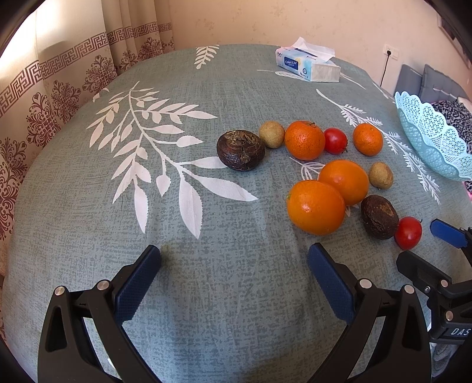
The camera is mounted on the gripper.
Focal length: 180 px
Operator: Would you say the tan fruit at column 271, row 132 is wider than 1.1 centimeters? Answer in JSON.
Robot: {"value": true}
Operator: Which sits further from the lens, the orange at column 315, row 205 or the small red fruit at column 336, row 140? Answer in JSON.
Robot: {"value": "small red fruit"}
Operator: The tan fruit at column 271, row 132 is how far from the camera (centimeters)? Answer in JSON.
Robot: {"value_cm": 15.6}
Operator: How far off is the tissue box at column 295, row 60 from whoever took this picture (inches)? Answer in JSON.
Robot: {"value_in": 10.9}
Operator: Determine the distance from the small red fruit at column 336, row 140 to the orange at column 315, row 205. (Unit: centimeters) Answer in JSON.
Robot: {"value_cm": 9.6}
